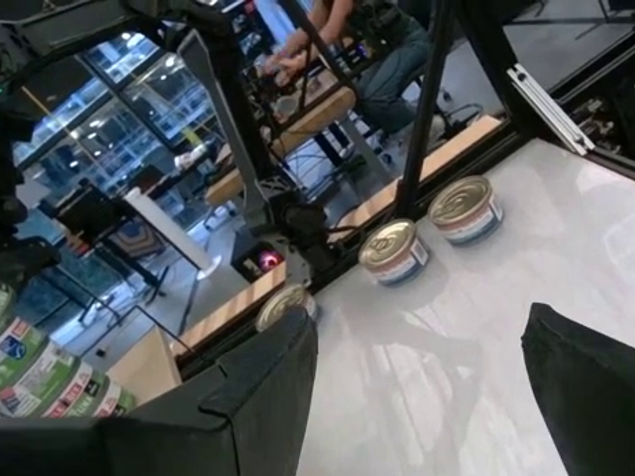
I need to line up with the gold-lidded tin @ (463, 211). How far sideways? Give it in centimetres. 8.9cm to the right
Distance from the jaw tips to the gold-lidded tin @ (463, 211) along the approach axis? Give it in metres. 0.415m
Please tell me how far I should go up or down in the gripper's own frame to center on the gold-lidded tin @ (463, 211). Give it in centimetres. 7.9cm down
